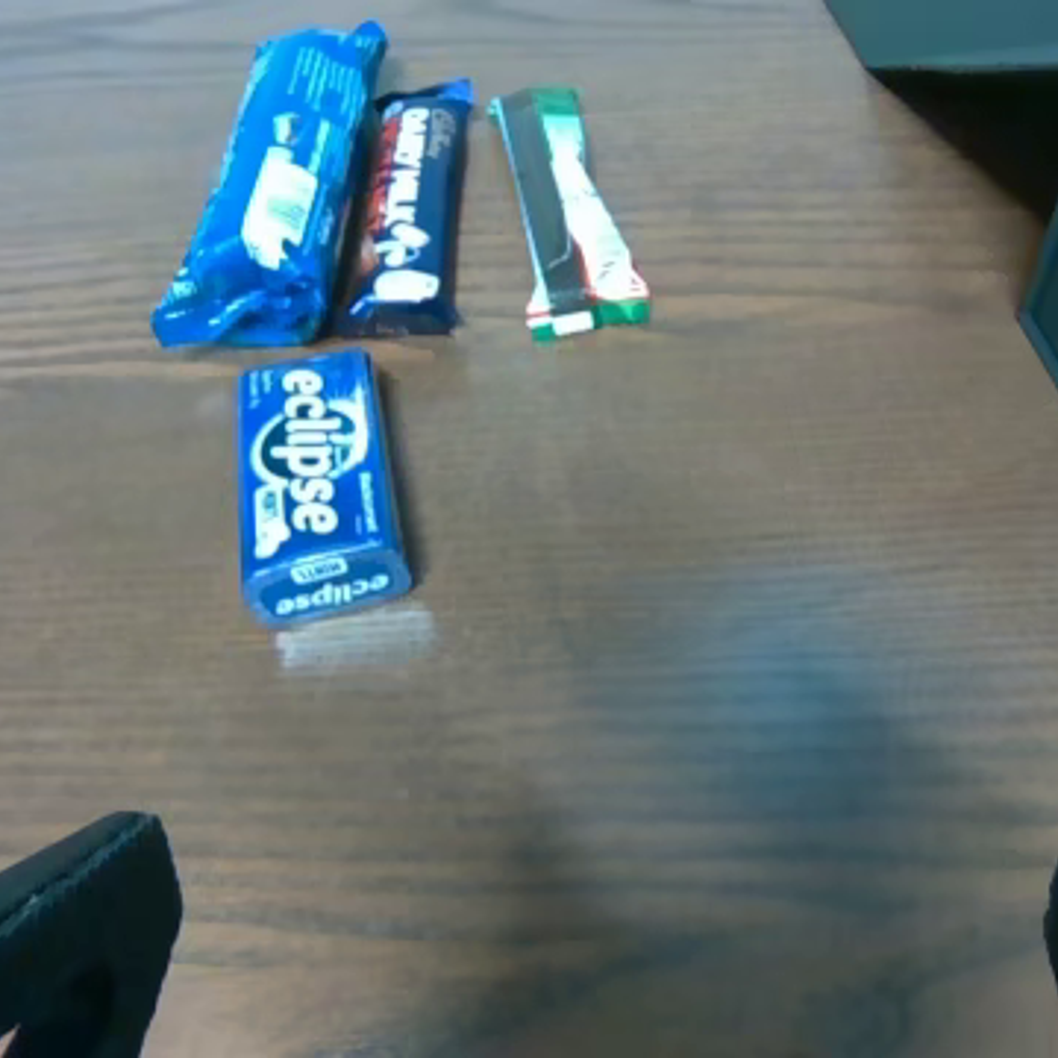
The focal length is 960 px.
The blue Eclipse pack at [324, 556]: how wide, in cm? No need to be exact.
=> 4 cm.
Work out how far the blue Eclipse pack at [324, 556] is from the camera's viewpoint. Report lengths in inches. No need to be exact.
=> 9 in.
